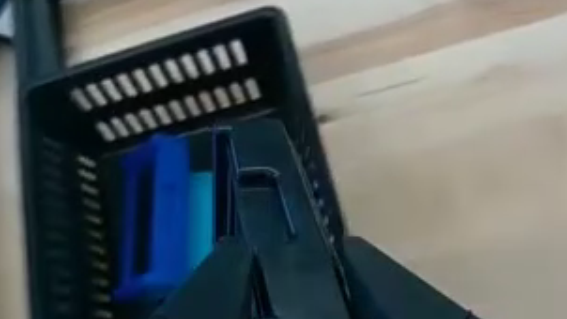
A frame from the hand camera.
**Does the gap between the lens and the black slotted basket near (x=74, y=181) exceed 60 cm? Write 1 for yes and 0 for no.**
0

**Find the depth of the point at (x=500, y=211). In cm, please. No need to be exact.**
Approximately 25 cm

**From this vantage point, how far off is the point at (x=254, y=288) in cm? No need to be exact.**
Approximately 9 cm

